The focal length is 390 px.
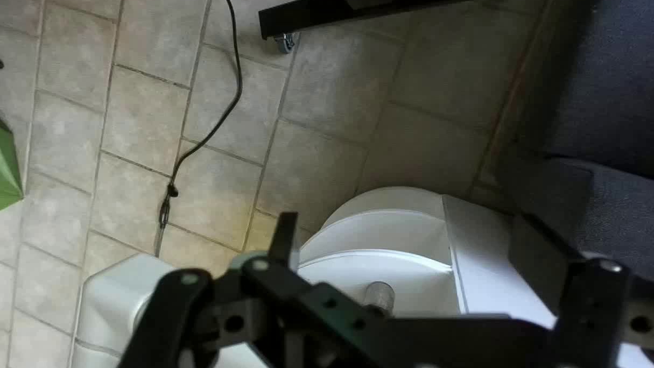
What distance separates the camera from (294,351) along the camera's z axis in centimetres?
9.7

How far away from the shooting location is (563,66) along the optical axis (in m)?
0.634

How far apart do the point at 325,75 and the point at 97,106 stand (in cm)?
76.2

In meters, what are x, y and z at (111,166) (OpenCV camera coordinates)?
(-0.717, -0.058, 1.320)

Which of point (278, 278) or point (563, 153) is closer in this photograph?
point (278, 278)

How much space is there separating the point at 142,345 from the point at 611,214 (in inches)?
21.99

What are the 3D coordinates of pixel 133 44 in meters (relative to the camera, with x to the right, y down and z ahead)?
(-0.590, -0.424, 1.211)

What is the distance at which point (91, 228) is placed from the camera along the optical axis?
1.395 meters

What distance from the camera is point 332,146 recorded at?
1136 mm

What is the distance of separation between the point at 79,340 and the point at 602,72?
2.347 feet

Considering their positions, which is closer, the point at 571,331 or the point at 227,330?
the point at 571,331

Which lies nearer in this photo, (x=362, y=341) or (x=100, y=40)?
(x=362, y=341)

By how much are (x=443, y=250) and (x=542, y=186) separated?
19.0 cm

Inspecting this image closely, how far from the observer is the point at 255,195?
1224 millimetres

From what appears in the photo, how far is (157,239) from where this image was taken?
1.334 meters

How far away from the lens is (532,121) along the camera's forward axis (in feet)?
2.450

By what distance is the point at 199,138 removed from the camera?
1220 millimetres
